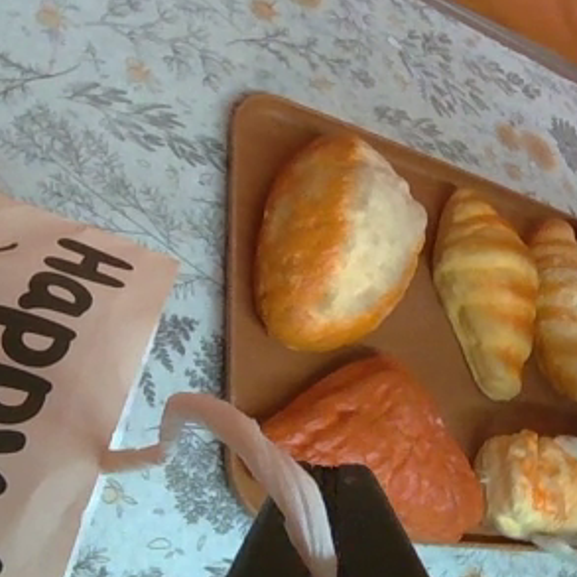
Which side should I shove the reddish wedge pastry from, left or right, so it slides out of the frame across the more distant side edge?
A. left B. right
B
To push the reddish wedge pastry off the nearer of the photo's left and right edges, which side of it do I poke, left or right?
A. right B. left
B
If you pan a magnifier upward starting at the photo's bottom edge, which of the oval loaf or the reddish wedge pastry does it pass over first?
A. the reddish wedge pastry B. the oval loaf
A
